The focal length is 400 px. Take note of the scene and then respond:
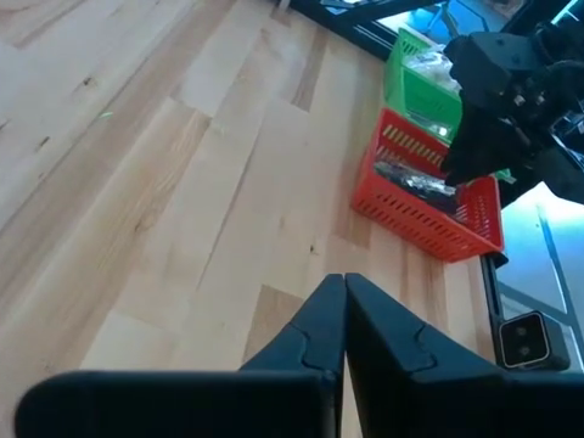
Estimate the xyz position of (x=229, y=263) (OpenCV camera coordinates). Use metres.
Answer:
(-0.046, 0.033, 0.296)

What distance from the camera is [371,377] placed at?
7.5cm

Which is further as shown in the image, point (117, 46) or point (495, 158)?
point (117, 46)

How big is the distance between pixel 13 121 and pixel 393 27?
0.524 m

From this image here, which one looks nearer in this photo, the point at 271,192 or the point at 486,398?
the point at 486,398

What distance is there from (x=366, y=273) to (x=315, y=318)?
27.9 centimetres

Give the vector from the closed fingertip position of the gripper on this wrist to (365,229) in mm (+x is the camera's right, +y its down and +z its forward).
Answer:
(55, -10, 268)

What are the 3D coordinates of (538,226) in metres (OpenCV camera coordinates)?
(1.499, 0.048, 2.308)

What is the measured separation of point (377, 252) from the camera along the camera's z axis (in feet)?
1.200

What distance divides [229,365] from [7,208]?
17.0 cm

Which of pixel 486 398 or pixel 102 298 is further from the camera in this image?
pixel 102 298

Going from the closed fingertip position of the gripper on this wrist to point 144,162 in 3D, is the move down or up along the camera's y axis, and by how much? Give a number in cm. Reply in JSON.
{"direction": "up", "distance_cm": 6.4}

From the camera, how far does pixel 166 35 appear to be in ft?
1.361

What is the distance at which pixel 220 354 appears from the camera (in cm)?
25.5

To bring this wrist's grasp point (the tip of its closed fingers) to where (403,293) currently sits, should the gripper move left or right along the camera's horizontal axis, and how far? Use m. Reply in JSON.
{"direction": "right", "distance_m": 0.084}

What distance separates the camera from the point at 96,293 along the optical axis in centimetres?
24.6

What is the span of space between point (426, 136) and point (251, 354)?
0.287m

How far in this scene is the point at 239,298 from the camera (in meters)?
0.282

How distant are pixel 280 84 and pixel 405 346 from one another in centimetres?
42.6

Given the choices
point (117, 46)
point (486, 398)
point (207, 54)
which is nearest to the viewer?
point (486, 398)

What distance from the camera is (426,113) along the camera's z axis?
51.4 centimetres

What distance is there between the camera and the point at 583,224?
100.19 inches

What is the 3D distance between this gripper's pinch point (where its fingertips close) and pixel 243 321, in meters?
0.180

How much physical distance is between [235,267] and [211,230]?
35 millimetres

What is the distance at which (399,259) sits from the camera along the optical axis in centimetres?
37.2

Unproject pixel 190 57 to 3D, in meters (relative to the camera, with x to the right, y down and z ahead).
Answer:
(-0.104, -0.166, 0.412)

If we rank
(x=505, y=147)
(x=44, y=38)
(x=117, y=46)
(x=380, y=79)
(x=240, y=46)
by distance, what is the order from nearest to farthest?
(x=505, y=147), (x=44, y=38), (x=117, y=46), (x=240, y=46), (x=380, y=79)
